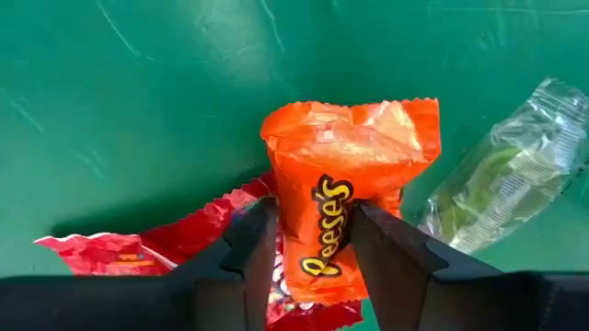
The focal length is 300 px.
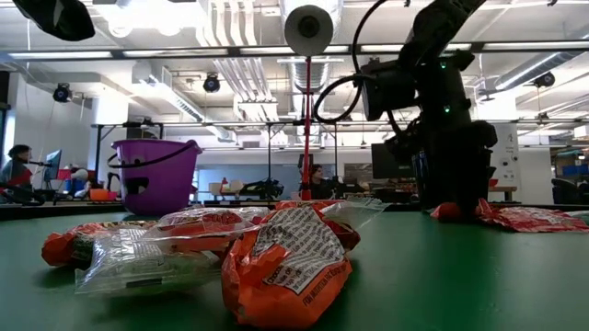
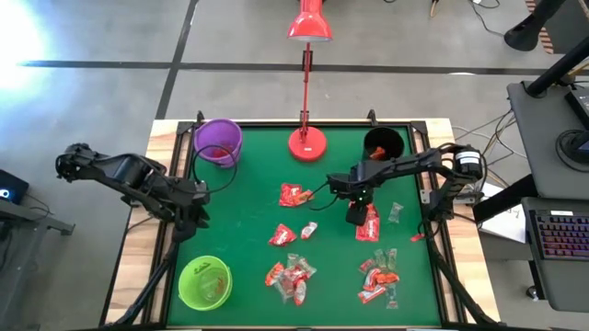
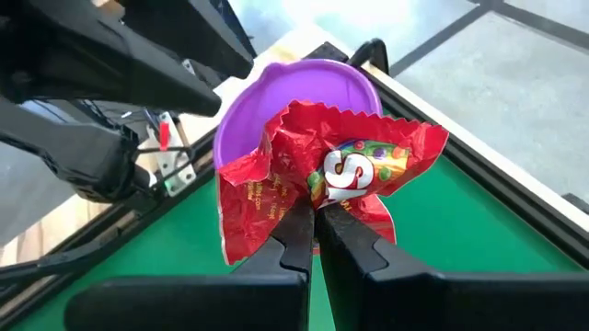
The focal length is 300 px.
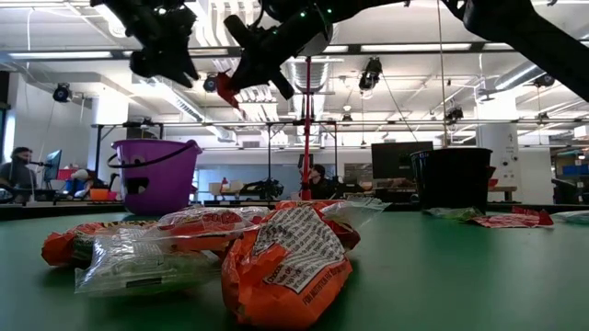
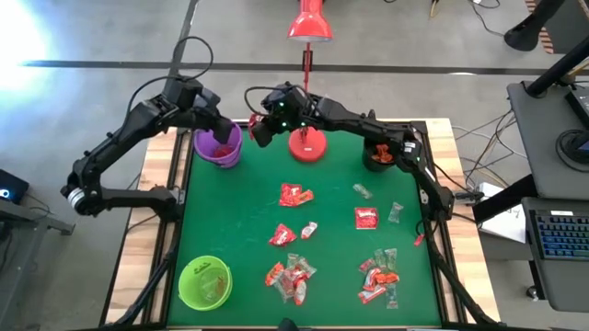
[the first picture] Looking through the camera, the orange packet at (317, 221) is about 9.2 cm away.
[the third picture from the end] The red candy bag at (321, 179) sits 10.4 cm from the camera.
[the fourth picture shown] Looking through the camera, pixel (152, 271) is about 42.6 cm away.
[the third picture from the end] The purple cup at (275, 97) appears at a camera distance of 34.6 cm.
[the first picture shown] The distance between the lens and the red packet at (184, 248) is 11.3 cm.
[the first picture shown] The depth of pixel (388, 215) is 8.7 cm.
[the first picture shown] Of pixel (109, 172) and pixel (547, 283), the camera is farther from pixel (109, 172).
